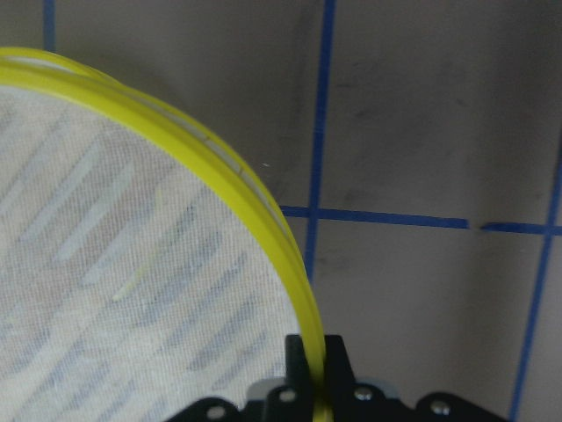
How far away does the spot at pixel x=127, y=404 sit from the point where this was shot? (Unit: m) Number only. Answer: 0.172
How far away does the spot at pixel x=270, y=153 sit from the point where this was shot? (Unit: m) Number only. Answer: 0.376
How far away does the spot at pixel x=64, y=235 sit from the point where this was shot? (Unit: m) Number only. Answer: 0.159
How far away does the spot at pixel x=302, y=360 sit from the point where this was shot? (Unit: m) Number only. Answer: 0.136
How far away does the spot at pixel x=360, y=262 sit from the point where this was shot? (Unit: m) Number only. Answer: 0.400
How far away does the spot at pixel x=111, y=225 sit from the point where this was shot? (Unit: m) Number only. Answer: 0.159
